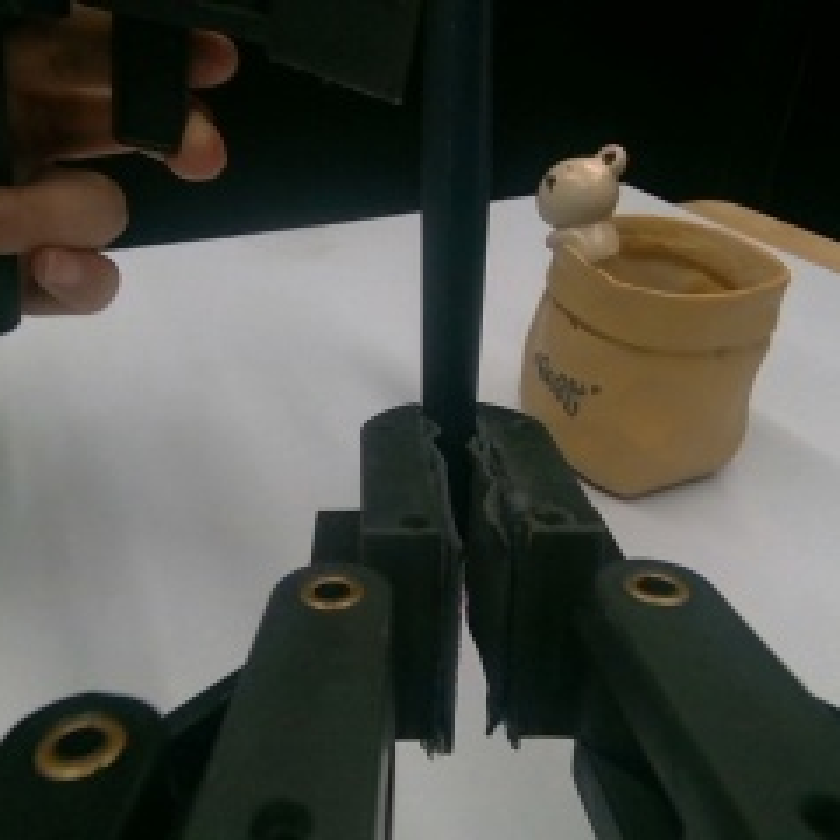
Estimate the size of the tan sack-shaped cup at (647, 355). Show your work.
Actual size ≈ 7.4 cm
Edges: (532, 323), (751, 385)
Apparent size = √((751 - 532)² + (385 - 323)²) = 228 px
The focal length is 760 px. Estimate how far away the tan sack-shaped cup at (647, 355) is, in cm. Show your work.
Depth = focal length × actual size / apparent size = 760 × 7.4 / 228 = 24.7 cm
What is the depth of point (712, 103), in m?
1.275
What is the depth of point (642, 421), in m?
0.245
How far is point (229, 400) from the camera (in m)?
0.318
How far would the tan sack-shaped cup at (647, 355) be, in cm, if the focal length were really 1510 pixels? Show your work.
Depth = focal length × actual size / apparent size = 1510 × 7.4 / 228 = 49.0 cm
